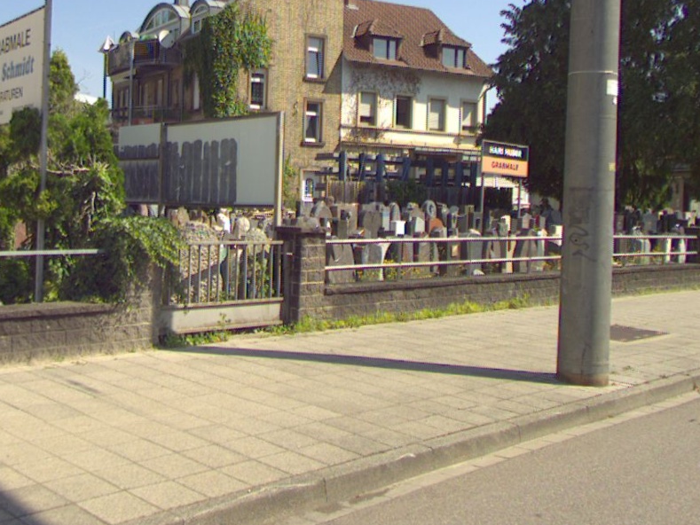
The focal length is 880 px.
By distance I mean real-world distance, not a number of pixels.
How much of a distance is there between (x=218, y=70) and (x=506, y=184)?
15.9 m

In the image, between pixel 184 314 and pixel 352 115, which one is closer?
pixel 184 314

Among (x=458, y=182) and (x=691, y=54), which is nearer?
(x=691, y=54)

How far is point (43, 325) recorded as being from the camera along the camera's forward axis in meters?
6.69

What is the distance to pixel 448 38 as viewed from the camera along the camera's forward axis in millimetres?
48221

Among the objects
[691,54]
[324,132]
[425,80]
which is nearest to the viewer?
[691,54]

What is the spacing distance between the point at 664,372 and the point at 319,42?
36897 millimetres

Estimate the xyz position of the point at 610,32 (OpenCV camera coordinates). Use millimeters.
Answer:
(8664, -7601, 32285)

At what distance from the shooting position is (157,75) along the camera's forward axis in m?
43.8

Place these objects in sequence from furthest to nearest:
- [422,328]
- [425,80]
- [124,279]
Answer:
[425,80], [422,328], [124,279]

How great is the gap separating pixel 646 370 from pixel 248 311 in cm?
351

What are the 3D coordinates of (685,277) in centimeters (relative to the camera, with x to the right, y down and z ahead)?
(556, 20, 1670)

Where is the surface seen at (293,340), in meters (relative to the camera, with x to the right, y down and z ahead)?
(-0.55, 0.70, 8.38)

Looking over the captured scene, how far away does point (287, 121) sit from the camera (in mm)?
42539

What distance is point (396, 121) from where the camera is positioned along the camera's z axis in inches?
1839

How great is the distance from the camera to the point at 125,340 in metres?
7.44

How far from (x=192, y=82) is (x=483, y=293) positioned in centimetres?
3132

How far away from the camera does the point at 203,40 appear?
39.5m

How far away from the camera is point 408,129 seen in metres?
46.9

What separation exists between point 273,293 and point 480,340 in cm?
210

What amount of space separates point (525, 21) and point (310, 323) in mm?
27968

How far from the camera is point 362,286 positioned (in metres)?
9.87

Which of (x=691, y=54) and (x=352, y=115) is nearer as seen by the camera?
(x=691, y=54)
